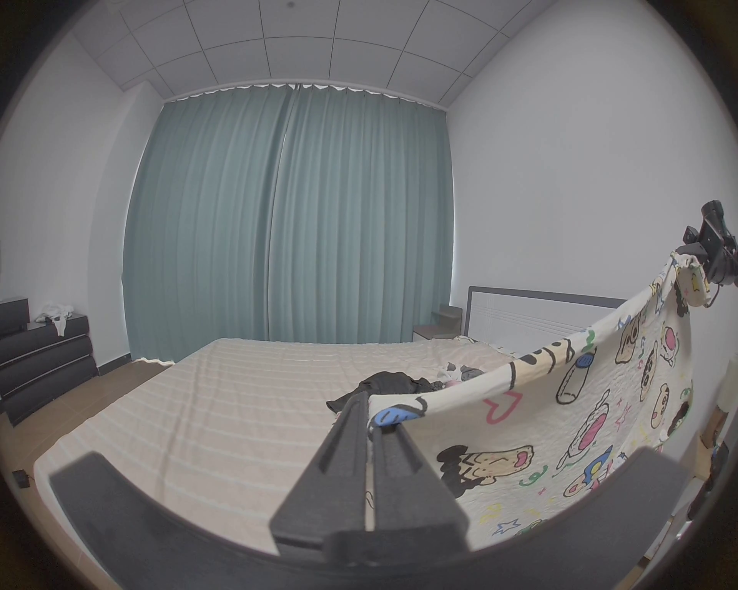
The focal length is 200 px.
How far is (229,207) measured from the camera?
4.489 ft

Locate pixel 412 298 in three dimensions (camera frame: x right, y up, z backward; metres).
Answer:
(0.411, -0.032, -1.817)

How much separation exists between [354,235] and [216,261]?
1181 mm

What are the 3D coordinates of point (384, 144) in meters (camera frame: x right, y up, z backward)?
(0.155, 1.432, -1.609)

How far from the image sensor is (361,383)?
77.1 centimetres

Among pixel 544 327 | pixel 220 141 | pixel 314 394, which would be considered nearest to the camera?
pixel 314 394

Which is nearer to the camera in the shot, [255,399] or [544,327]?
[255,399]

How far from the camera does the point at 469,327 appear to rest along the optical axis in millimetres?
1517

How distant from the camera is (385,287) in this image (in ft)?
5.66

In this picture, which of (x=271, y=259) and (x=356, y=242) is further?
(x=356, y=242)

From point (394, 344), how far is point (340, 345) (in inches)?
15.27

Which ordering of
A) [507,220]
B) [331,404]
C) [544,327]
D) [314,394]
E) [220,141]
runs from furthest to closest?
[220,141], [507,220], [544,327], [314,394], [331,404]

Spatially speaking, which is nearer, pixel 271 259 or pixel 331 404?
pixel 331 404

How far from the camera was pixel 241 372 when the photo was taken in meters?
0.82

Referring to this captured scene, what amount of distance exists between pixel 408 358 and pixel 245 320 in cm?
130.6

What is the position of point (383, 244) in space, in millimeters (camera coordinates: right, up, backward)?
(127, 441, -1682)

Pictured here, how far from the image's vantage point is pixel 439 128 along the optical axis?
1710 millimetres

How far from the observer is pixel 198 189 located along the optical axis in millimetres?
1281

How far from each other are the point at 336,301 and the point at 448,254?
114.7 centimetres

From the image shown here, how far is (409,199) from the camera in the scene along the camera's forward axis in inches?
67.23

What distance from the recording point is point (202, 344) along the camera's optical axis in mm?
1413

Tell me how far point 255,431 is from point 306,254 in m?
1.31

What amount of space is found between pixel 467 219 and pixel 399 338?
4.126ft
